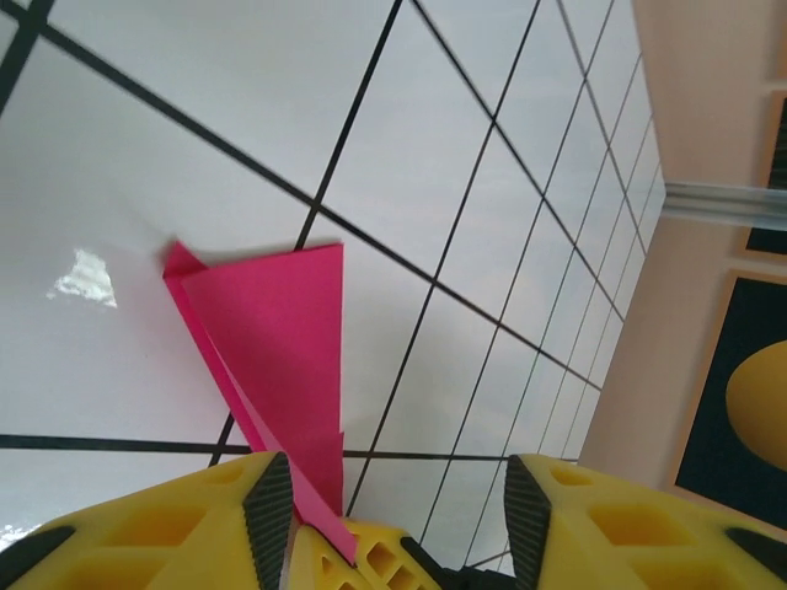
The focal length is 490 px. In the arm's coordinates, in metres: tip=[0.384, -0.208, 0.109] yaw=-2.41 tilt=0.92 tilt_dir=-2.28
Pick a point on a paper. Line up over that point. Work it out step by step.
Paper: at (261, 316)
Spot straight below the gripper: (146, 339)
Error right in the image ≈ 0.041 m
Error up in the image ≈ -0.004 m
Image right, in the arm's axes = (cos(yaw), sin(yaw)) = (cos(-2.41), sin(-2.41)) = (-0.744, -0.668)
Image up, in the arm's axes = (-sin(yaw), cos(yaw)) = (0.668, -0.744)
Move = error right × image right + error up × image up = 0.041 × (-0.744, -0.668) + (-0.004) × (0.668, -0.744) = (-0.033, -0.024) m
New position = tip + move = (0.384, -0.208) + (-0.033, -0.024) = (0.351, -0.232) m
Length of the move = √((-0.033)² + (-0.024)²) = 0.041 m
Lined up to begin with (within 0.02 m)? 0.041 ≥ 0.02, so no
